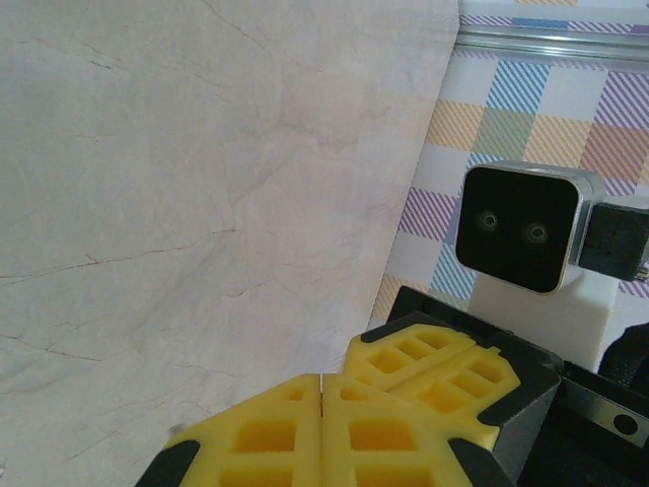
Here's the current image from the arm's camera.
- Is it more than 60 millimeters from the camera to the surface at (365, 344)?
- yep
- Is it more than 200 millimeters from the camera to the surface at (364, 359)?
- nope
- Is it more than 93 millimeters from the camera to the surface at (573, 225)?
- yep
- Is it more than 300 millimeters from the camera to the surface at (458, 242)?
- nope
- Is it more than 100 millimeters from the camera to the surface at (577, 223)?
- yep
- Is it more than 200 millimeters from the camera to the surface at (632, 441)?
- nope
- What distance separates the surface at (236, 347) from the camera? Tell me briefly.
- Depth: 306 millimeters.
